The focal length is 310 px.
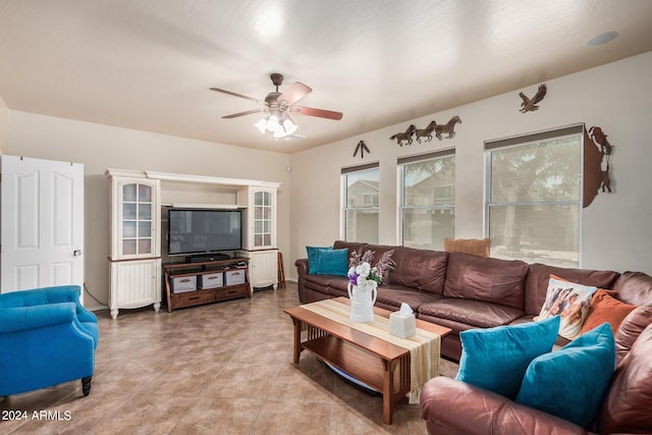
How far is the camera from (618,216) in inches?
102

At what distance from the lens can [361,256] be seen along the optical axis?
4.29 m

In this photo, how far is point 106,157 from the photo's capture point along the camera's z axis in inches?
173

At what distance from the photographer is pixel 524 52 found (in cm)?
242

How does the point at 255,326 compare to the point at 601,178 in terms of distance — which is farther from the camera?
the point at 255,326

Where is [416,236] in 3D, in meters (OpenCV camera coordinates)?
(1.26, 0.27, 4.30)

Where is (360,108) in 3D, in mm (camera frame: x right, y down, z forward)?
(411, -1312, 3697)

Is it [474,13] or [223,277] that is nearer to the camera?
[474,13]

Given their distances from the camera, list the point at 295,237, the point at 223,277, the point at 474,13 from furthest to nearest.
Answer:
the point at 295,237 → the point at 223,277 → the point at 474,13

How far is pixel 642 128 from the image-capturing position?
249 centimetres

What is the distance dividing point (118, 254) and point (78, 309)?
1641 millimetres

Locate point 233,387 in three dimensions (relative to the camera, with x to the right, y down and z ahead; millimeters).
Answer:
(-711, 1312, 2369)

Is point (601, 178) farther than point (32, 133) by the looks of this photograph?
No

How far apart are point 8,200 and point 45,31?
6.62 feet

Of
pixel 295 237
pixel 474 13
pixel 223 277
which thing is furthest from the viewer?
pixel 295 237

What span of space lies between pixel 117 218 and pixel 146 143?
1307 millimetres

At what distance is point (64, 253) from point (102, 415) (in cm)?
224

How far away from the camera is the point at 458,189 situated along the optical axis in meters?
3.71

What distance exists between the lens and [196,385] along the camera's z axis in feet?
7.86

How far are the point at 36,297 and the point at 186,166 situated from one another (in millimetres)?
3010

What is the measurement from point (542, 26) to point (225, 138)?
169 inches

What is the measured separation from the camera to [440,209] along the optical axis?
399 cm

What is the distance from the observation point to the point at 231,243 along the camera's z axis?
16.9 ft
